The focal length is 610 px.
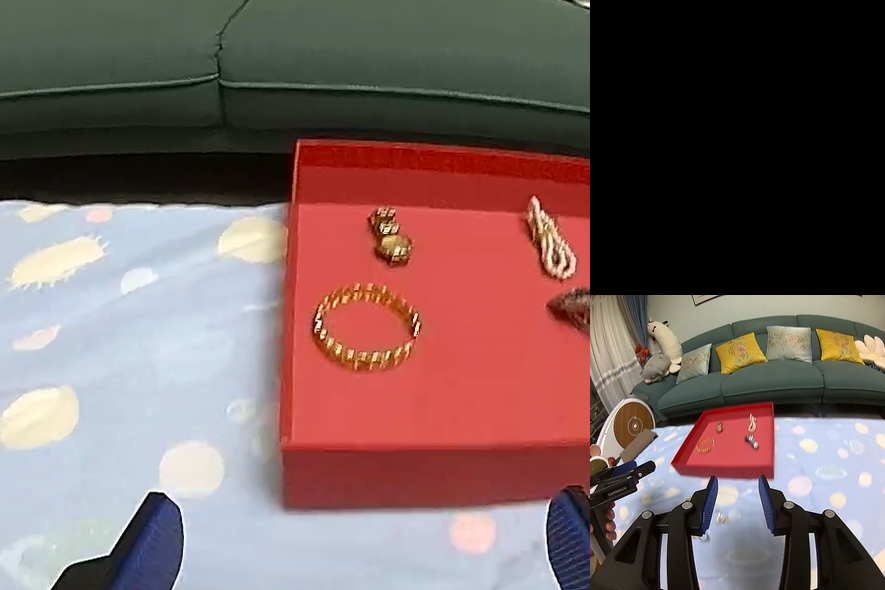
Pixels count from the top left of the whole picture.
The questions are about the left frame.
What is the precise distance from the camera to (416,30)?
2.754ft

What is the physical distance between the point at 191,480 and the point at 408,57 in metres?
0.733

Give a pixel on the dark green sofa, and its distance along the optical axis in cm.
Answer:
(424, 79), 82.1 cm

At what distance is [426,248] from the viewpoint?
385mm

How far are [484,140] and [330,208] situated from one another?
22.34 inches

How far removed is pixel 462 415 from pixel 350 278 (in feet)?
0.373

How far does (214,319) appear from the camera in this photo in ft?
1.095

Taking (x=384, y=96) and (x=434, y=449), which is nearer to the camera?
(x=434, y=449)

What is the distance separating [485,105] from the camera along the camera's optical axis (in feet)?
2.716

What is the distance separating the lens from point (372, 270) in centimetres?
36.7

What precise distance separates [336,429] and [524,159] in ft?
0.778

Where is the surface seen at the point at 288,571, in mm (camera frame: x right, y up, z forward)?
(-4, -109, 224)

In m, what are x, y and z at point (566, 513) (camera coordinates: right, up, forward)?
(0.050, -0.040, 0.099)

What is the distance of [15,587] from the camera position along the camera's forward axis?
0.701ft

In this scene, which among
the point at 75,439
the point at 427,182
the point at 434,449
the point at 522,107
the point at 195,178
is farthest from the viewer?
the point at 195,178

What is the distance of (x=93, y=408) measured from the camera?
0.287 m

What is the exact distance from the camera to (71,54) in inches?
33.61

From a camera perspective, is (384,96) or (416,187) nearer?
(416,187)
